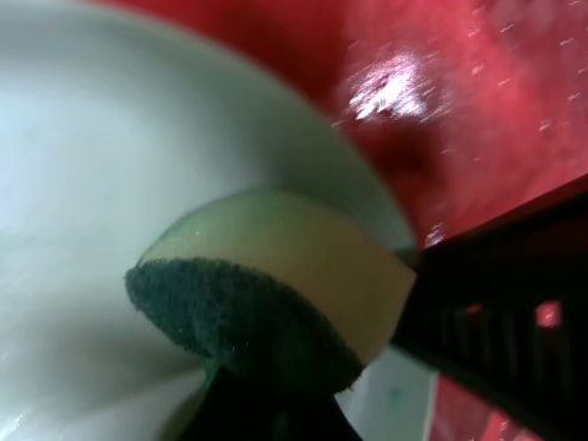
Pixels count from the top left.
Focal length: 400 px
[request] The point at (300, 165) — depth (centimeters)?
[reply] 10.3 cm.
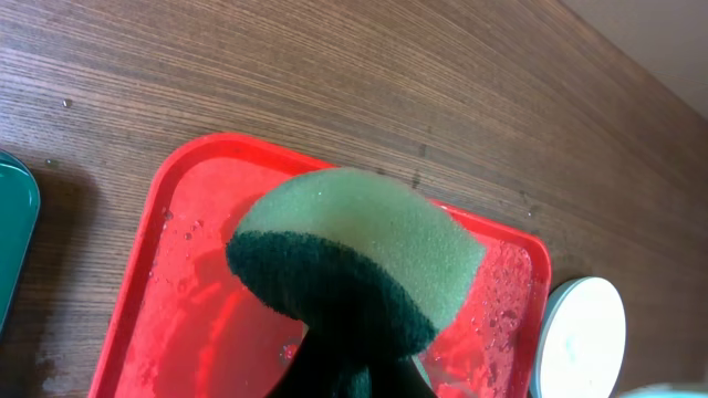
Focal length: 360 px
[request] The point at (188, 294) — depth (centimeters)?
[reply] 23.7 cm.
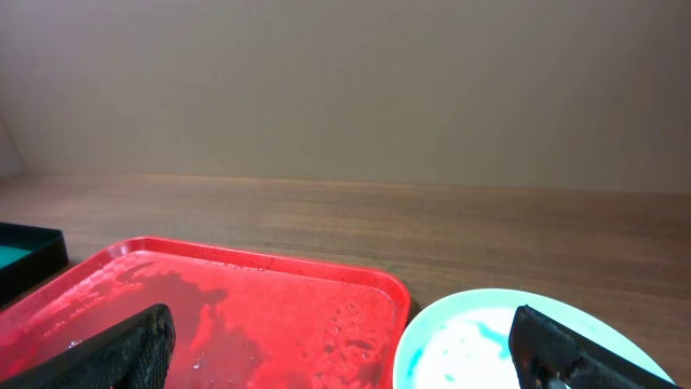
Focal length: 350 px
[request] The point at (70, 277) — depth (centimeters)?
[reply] 41.6 cm.
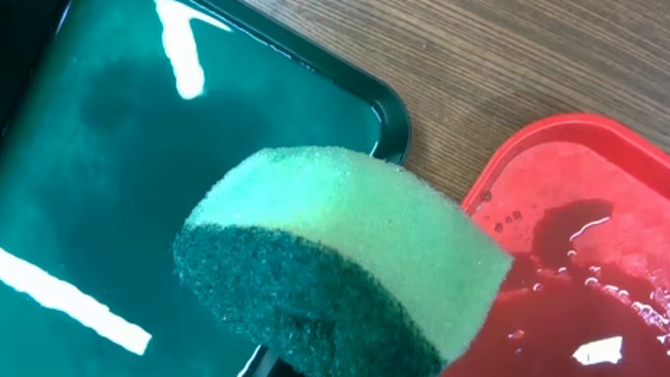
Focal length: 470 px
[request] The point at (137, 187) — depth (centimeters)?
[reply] 24.5 cm.
